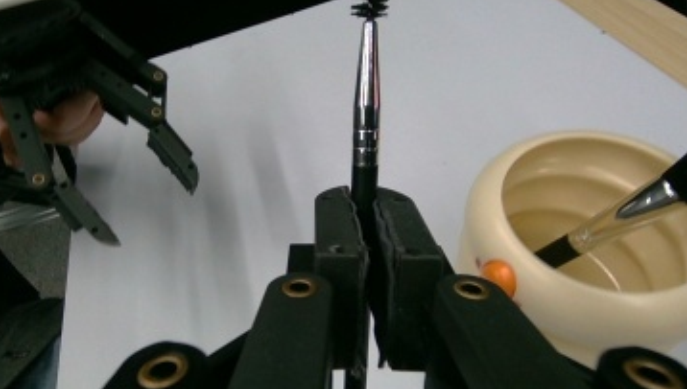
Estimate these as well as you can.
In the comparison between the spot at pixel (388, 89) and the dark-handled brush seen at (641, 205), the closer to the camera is the dark-handled brush seen at (641, 205).
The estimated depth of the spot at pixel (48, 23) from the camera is 0.203 m.
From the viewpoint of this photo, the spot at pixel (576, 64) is 0.370 m away.
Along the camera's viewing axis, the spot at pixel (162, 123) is 0.226 m out.
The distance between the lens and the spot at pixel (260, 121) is 0.385 m.
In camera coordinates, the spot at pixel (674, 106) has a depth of 0.329 m.
